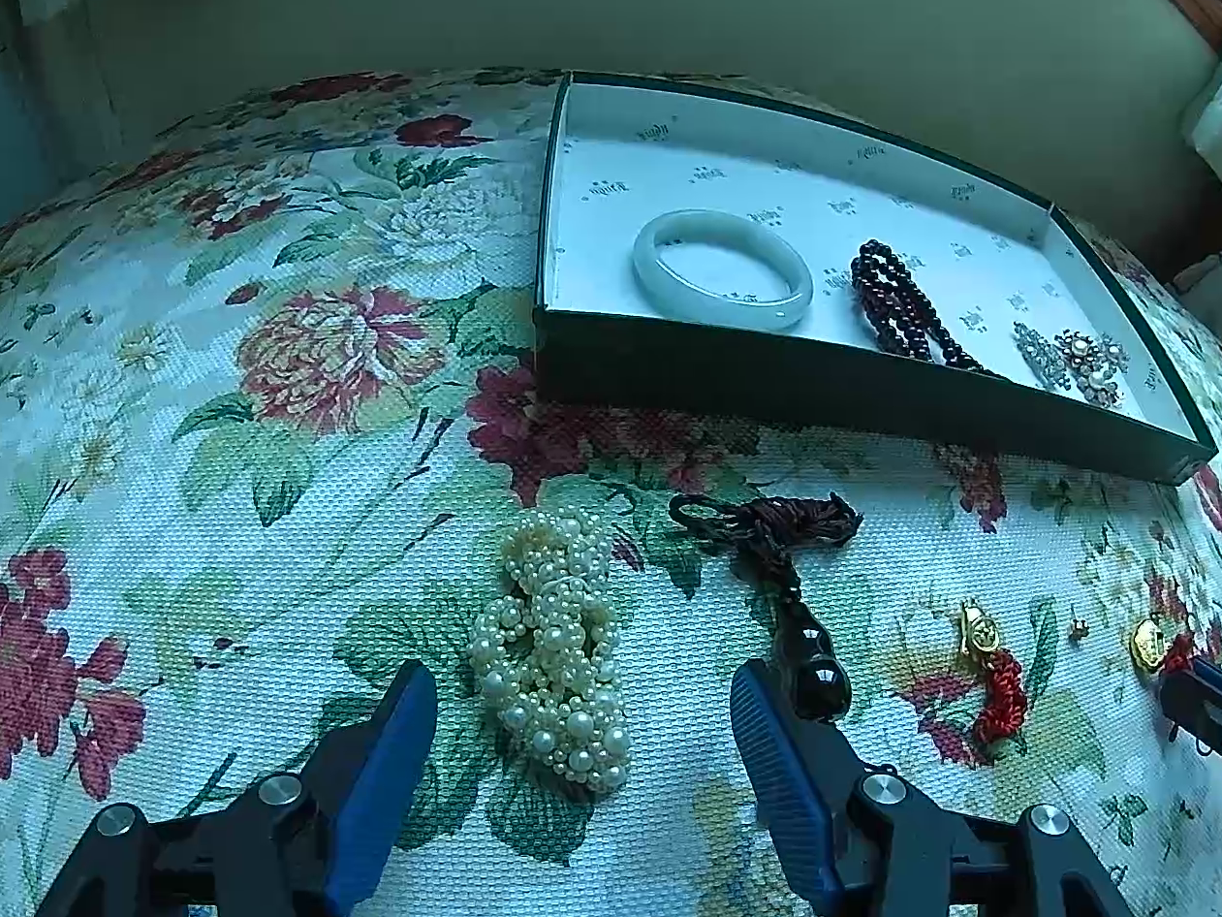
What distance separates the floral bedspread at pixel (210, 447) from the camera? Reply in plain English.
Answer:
Roughly 15.7 centimeters.
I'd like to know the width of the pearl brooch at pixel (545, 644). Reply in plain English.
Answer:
My estimate is 3.3 centimeters.
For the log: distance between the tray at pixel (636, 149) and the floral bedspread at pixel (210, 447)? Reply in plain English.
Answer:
24.6 centimeters or so.
